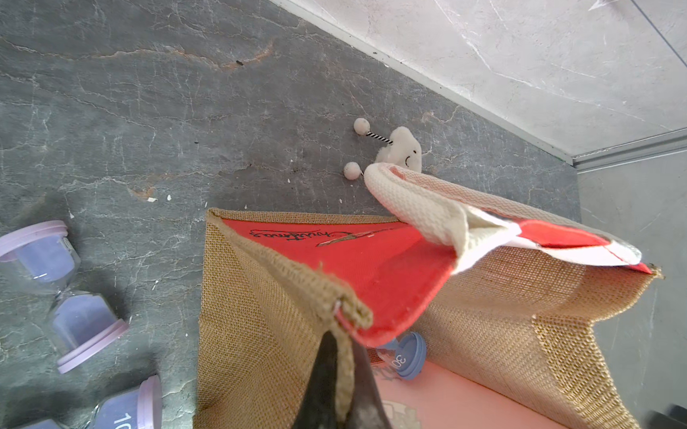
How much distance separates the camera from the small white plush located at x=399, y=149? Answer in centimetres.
35.2 centimetres.

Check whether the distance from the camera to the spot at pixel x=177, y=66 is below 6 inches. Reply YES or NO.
NO.

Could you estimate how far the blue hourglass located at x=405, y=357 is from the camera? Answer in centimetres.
28.0 centimetres.

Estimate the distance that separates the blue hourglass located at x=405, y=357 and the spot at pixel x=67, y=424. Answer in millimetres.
288 millimetres.

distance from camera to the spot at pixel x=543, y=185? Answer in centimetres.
57.9 centimetres.

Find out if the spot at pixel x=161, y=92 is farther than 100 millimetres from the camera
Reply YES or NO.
YES.

